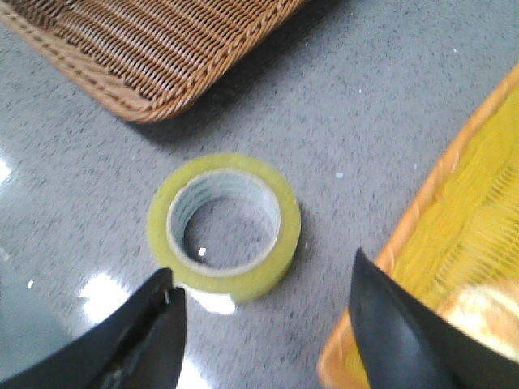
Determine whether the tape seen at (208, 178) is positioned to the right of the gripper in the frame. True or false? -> False
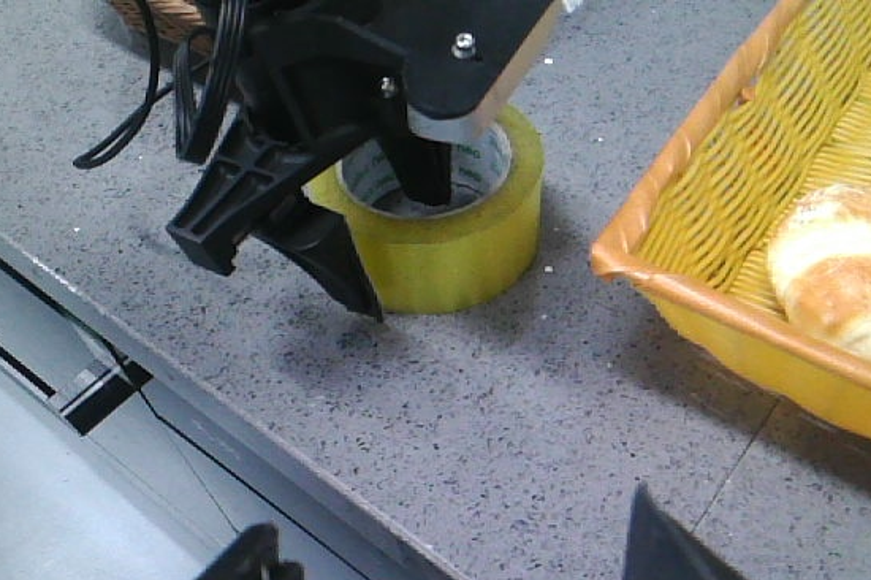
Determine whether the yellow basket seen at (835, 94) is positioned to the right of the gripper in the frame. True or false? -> True
